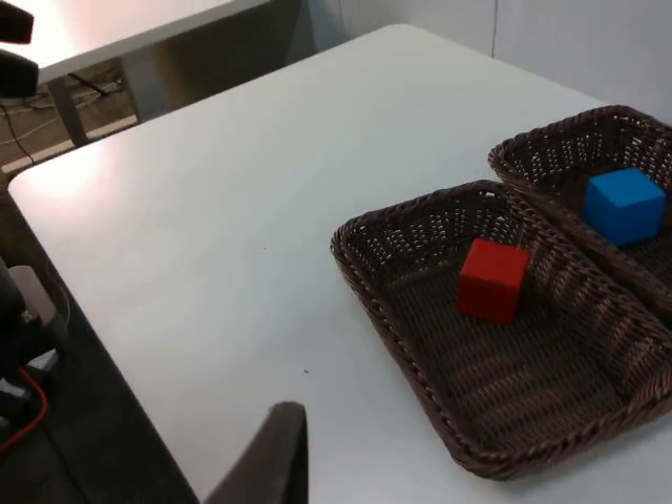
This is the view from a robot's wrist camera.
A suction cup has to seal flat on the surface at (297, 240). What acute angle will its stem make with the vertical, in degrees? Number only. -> 0
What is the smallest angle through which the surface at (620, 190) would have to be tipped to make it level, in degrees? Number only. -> 1
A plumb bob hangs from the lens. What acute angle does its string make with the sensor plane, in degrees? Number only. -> 41
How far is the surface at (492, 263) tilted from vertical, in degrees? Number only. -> 89
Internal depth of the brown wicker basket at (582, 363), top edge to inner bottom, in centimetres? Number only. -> 5
